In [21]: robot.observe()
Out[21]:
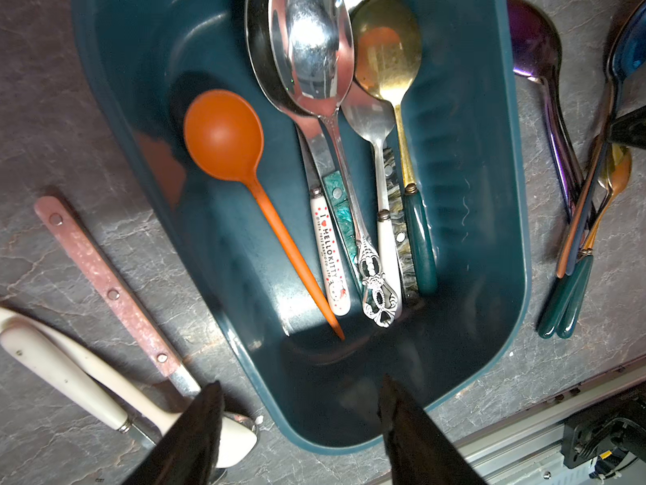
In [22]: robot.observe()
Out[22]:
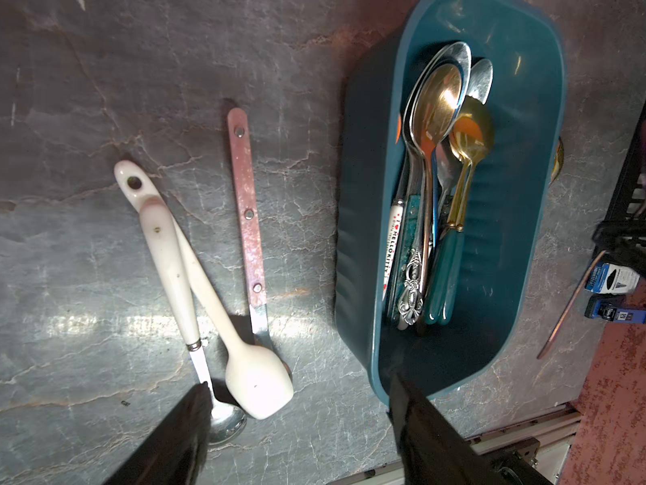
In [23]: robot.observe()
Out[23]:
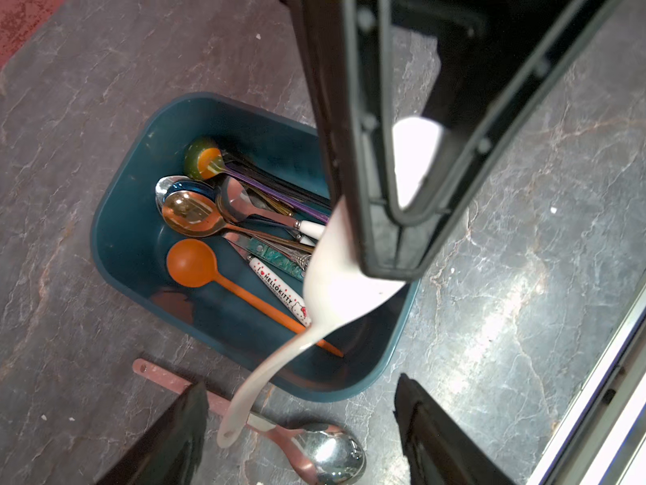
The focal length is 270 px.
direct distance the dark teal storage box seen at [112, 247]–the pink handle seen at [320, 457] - 22.4 cm
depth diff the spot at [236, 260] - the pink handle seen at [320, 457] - 4.5 cm
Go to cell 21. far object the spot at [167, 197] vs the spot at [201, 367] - the spot at [201, 367]
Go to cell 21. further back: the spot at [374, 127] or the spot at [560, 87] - the spot at [560, 87]
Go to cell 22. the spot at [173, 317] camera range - 16.6 cm
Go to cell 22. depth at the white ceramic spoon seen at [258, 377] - 17.6 cm
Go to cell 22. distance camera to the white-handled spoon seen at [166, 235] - 14.0 cm
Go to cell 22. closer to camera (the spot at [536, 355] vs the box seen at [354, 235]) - the box seen at [354, 235]
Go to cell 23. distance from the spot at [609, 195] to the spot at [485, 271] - 12.6 cm
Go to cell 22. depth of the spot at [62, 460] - 15.0 cm
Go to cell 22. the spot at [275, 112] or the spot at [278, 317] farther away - the spot at [278, 317]
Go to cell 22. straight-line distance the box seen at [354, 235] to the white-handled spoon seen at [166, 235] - 11.1 cm
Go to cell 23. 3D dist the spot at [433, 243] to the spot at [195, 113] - 24.4 cm
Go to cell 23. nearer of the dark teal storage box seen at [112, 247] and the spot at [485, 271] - the dark teal storage box seen at [112, 247]
